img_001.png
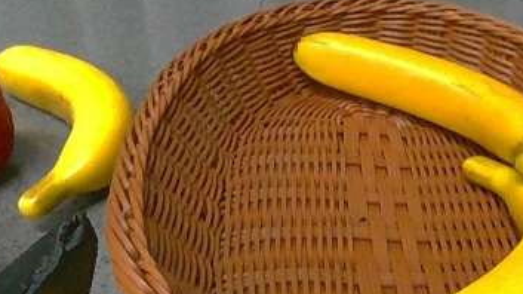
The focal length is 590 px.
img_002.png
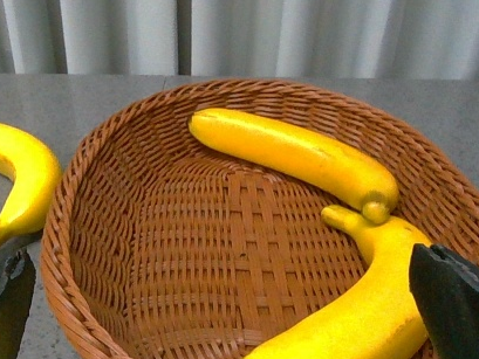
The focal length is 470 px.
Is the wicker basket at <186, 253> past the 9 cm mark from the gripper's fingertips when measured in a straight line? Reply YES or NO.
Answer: YES
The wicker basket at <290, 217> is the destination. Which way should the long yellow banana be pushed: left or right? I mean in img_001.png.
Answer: left
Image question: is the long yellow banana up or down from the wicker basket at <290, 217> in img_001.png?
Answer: up
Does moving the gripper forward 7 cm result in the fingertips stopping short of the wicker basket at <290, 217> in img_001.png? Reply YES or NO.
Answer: YES
